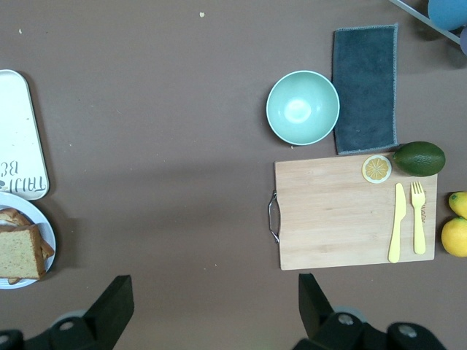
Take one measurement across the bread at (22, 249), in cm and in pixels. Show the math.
Physical size ≈ 10.7 cm
Edges: (22, 226), (22, 278)
Apparent size = 278 − 226 = 52 px
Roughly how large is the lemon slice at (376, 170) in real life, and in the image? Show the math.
Physical size ≈ 5.8 cm
Edges: (376, 154), (376, 183)
Apparent size = 183 − 154 = 29 px
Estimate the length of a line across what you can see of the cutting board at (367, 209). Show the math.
Physical size ≈ 32.5 cm
Edges: (280, 215), (435, 205)
Apparent size = √((435 − 280)² + (215 − 205)²) = 155 px
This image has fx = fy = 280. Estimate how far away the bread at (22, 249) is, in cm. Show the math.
Distance from the camera = focal length × physical size ÷ apparent size = 280 × 10.7 ÷ 52 = 57.6 cm
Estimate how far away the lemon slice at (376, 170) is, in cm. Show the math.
Distance from the camera = focal length × physical size ÷ apparent size = 280 × 5.8 ÷ 29 = 56.0 cm
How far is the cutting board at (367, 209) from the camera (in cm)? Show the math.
Distance from the camera = focal length × physical size ÷ apparent size = 280 × 32.5 ÷ 155 = 58.7 cm
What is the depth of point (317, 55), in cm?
54.7
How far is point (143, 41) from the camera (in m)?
0.546
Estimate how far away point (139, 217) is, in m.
0.606
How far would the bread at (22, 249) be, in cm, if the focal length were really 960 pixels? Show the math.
Distance from the camera = focal length × physical size ÷ apparent size = 960 × 10.7 ÷ 52 = 197.5 cm
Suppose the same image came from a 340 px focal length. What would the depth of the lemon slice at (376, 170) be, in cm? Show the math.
Distance from the camera = focal length × physical size ÷ apparent size = 340 × 5.8 ÷ 29 = 68.0 cm
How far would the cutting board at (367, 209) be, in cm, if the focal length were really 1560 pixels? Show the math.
Distance from the camera = focal length × physical size ÷ apparent size = 1560 × 32.5 ÷ 155 = 327.1 cm
